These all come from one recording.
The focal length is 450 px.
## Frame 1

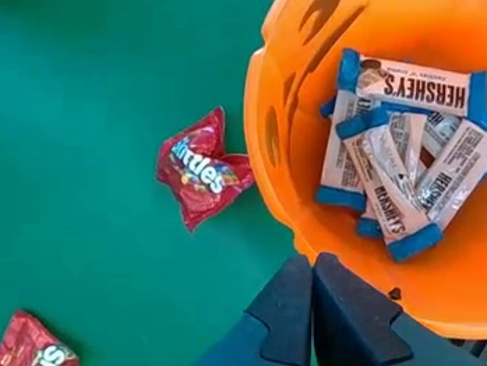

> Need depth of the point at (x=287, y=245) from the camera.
12.3 in.
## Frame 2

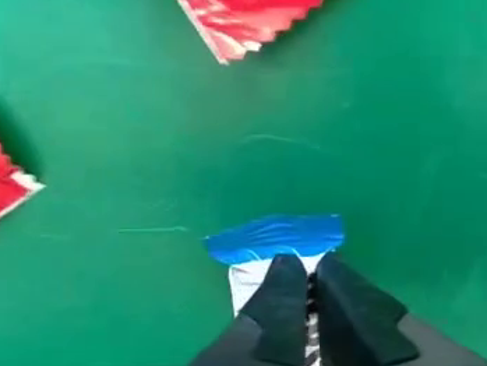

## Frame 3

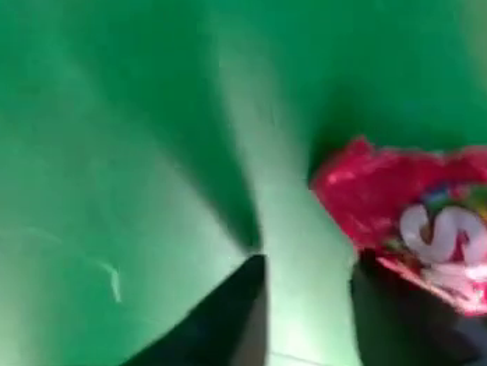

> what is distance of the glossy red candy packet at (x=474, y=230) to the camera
3.1 in.
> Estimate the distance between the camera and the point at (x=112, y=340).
5.0 in.
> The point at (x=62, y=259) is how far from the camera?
4.1 in.
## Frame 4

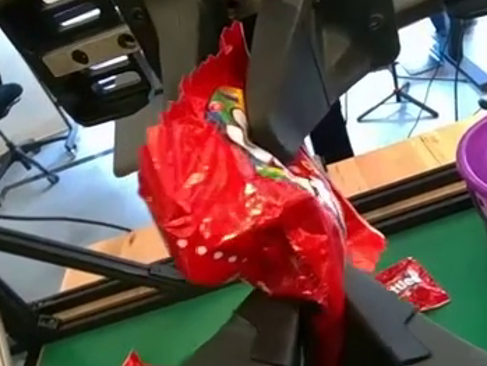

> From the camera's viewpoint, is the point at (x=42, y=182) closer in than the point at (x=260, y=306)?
No.
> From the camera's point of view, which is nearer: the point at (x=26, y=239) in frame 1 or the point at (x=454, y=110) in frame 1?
The point at (x=454, y=110) in frame 1.
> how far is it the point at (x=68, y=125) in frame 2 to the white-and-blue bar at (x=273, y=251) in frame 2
2.6 in.
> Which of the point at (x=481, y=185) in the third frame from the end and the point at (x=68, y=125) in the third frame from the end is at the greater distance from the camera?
The point at (x=68, y=125) in the third frame from the end.
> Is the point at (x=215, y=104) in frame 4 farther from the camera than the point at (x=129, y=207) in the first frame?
No.
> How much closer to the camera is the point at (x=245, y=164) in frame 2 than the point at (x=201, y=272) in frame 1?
8.2 in.
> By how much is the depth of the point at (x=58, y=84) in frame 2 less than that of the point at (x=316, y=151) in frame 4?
30.4 in.
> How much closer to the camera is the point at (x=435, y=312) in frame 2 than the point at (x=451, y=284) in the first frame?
4.5 in.
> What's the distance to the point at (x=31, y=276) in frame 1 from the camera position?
13.2 in.
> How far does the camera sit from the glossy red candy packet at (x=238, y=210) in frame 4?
3.1 in.
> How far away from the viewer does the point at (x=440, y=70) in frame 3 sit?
3.2 in.
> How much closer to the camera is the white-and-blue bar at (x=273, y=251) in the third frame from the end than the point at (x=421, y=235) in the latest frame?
17.1 in.
